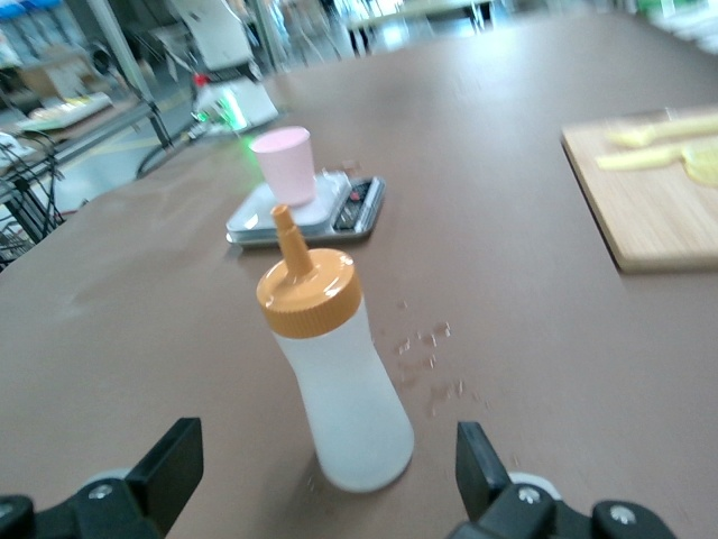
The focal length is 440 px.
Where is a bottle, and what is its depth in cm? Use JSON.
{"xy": [336, 381], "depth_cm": 23.5}
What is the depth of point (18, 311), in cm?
58.8
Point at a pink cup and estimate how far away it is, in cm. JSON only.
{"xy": [284, 164], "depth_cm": 53.6}
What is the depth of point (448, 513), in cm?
27.0
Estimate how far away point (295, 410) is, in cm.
35.9
